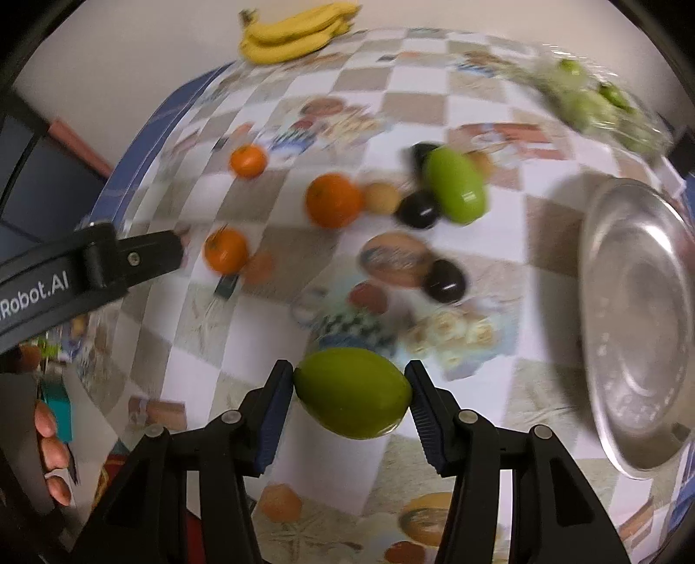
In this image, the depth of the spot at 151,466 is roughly 48 mm.
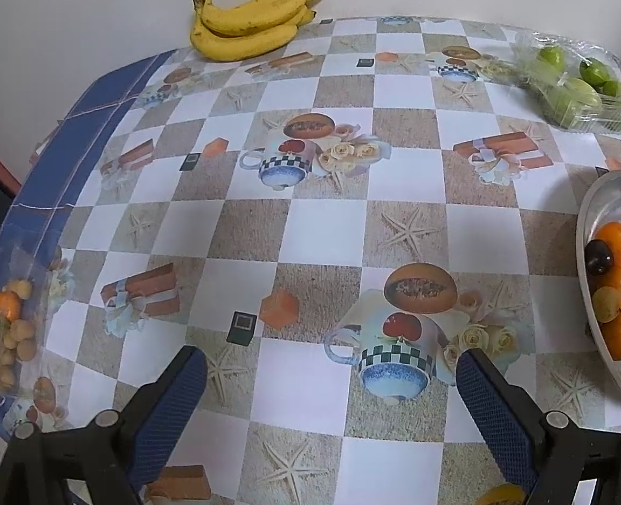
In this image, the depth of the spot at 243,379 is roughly 227 mm.
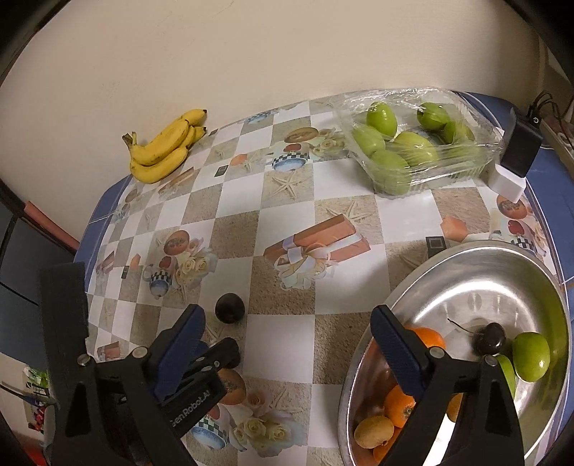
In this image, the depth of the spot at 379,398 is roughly 129 mm.
